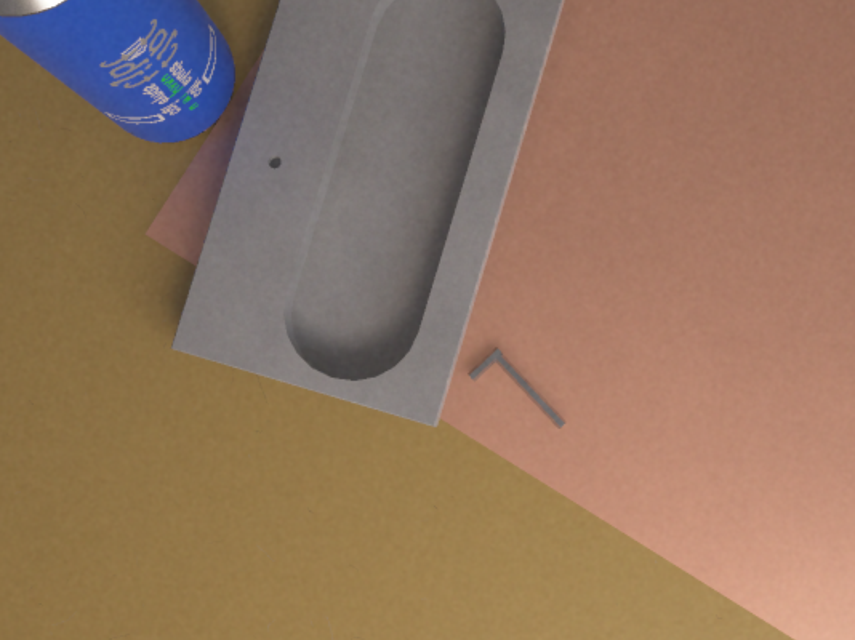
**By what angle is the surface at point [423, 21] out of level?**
0 deg

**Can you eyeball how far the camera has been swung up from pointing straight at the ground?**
7 deg

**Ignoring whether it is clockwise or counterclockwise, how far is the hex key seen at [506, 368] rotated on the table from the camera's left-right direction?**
47 deg

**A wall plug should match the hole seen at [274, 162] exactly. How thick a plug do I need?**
0.5 cm

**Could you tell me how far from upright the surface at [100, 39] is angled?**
0 deg

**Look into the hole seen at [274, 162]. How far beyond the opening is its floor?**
0.3 cm

